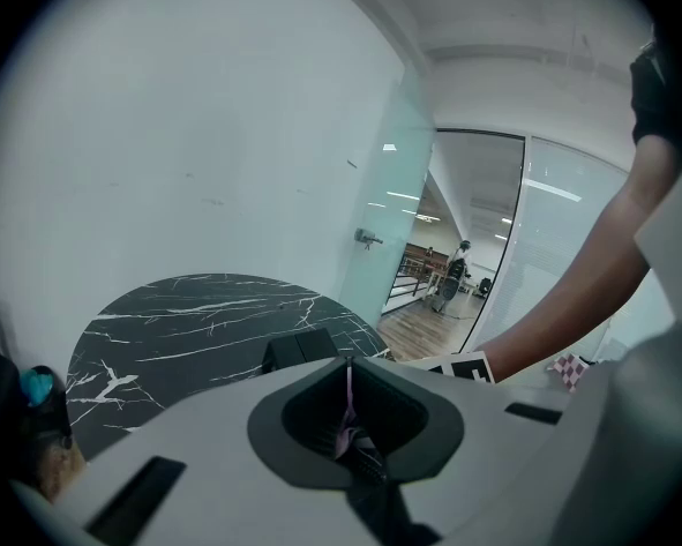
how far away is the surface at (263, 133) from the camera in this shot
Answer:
23 in
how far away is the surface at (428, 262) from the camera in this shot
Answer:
148 in
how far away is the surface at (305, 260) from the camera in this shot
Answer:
38 in
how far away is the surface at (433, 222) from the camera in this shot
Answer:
156 in
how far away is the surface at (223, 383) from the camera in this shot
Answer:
10 in
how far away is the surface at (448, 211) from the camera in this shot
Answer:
131 in
